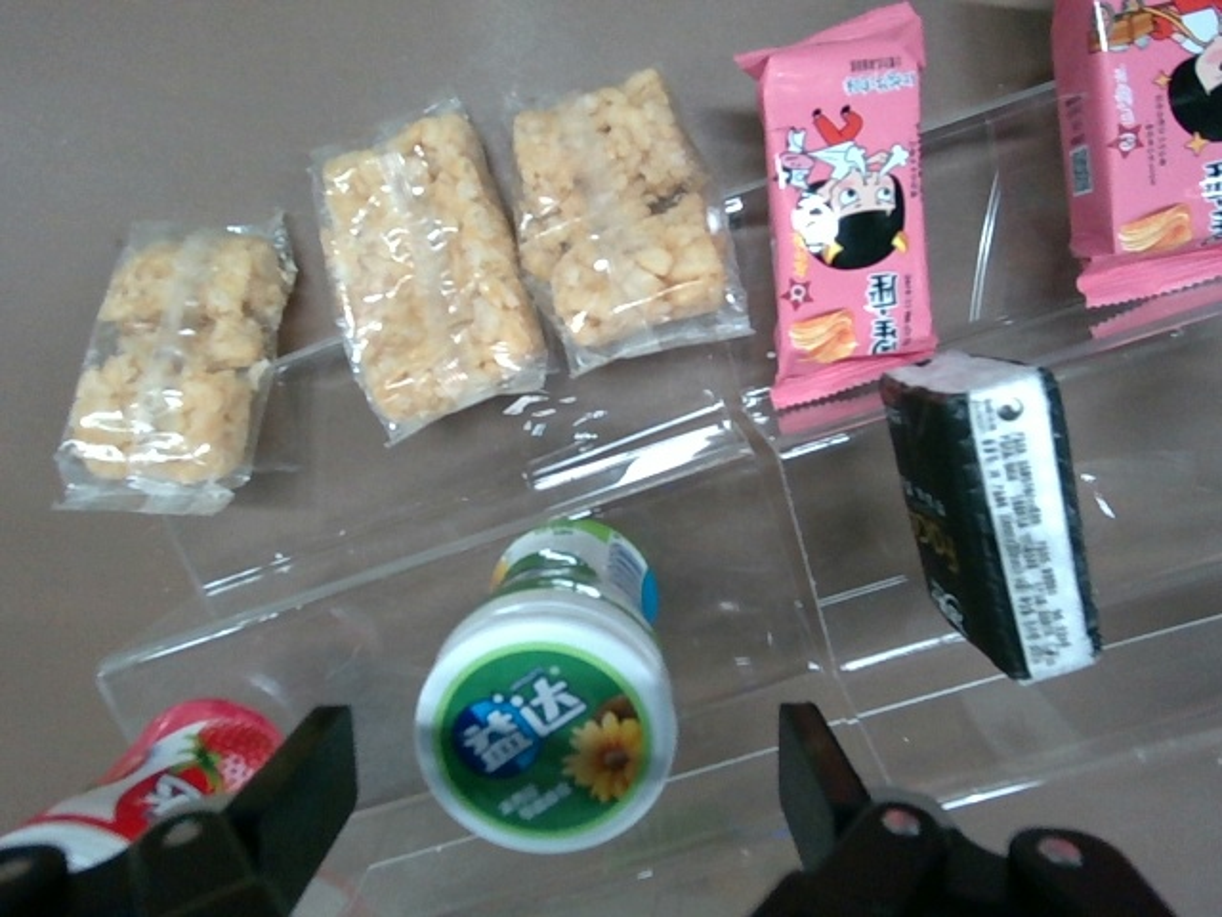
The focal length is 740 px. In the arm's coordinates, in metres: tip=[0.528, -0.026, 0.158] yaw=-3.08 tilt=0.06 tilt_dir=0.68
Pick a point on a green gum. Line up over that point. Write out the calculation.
Green gum: at (548, 717)
Where the gripper would land: (573, 712)
Error right in the image ~ -0.004 m
Error up in the image ~ 0.001 m
Image right, in the arm's axes = (cos(yaw), sin(yaw)) = (cos(-3.08), sin(-3.08)) = (-0.998, -0.062)
Image up, in the arm's axes = (-sin(yaw), cos(yaw)) = (0.062, -0.998)
Move = error right * image right + error up * image up = -0.004 * (-0.998, -0.062) + 0.001 * (0.062, -0.998) = (0.004, -0.001) m
New position = tip + move = (0.528, -0.026) + (0.004, -0.001) = (0.532, -0.027) m
Length of the move = sqrt(0.004**2 + (-0.001)**2) = 0.004 m
Already lined up (within 0.02 m)? 0.004 < 0.02, so yes
